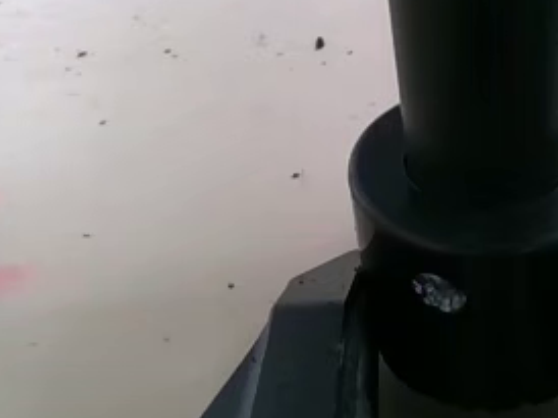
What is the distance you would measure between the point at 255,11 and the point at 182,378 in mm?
83

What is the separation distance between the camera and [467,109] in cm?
7.1

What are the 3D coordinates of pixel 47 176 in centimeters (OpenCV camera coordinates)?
(-3.5, -0.5, 13.2)

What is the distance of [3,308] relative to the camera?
0.376 feet

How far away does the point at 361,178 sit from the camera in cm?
8.3

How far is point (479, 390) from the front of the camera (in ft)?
0.27

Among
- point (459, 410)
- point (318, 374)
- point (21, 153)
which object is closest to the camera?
point (318, 374)

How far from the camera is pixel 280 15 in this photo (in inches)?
6.22

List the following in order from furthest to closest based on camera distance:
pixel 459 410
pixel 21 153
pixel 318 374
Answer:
pixel 21 153, pixel 459 410, pixel 318 374

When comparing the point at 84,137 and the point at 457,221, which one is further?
the point at 84,137

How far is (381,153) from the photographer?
8.5cm

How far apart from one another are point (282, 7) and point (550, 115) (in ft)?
0.31

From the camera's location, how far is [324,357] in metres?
0.07

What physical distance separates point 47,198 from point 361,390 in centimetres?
7.2

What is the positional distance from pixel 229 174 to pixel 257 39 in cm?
3.6

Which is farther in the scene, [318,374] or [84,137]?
[84,137]

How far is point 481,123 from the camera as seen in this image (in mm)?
72

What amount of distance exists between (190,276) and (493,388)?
0.05 meters

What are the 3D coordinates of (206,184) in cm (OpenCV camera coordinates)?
(-1.1, -0.4, 12.7)

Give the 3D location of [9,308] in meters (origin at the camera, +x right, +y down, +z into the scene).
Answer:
(-0.036, 0.013, 0.114)

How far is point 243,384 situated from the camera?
0.07 meters
